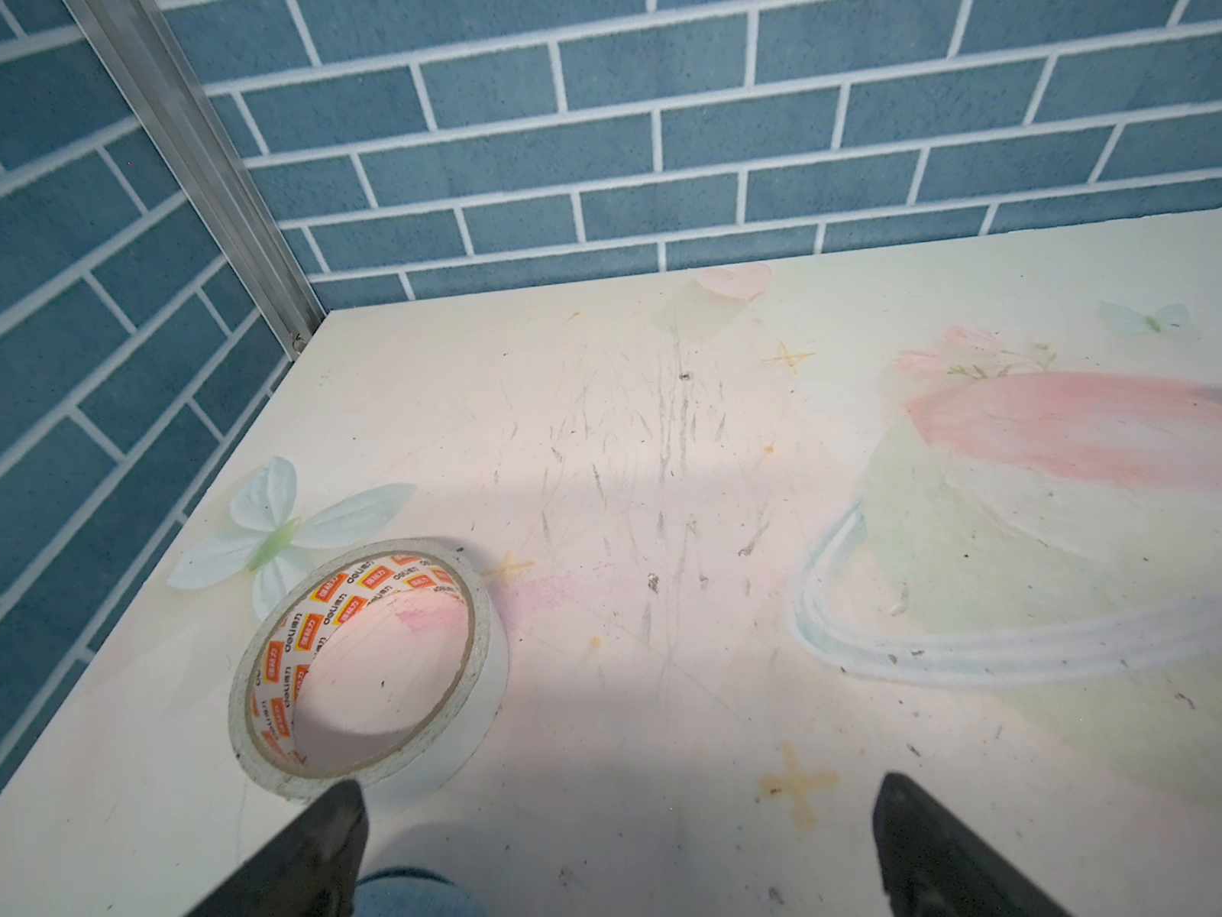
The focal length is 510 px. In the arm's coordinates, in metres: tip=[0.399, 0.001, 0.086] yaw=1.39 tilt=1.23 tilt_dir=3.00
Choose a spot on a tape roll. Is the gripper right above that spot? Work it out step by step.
Tape roll: at (403, 565)
Spot straight below the gripper: (638, 885)
Error right in the image ≈ -0.093 m
Error up in the image ≈ 0.105 m
Image right, in the arm's axes = (cos(yaw), sin(yaw)) = (cos(1.39), sin(1.39)) = (0.180, 0.984)
Image up, in the arm's axes = (-sin(yaw), cos(yaw)) = (-0.984, 0.180)
Move = error right * image right + error up * image up = -0.093 * (0.180, 0.984) + 0.105 * (-0.984, 0.180) = (-0.120, -0.073) m
Goal = tip + move = (0.399, 0.001) + (-0.120, -0.073) = (0.279, -0.072) m
Length of the move = sqrt((-0.120)^2 + (-0.073)^2) = 0.140 m
Lined up (within 0.02 m)? 0.140 >= 0.02, so no
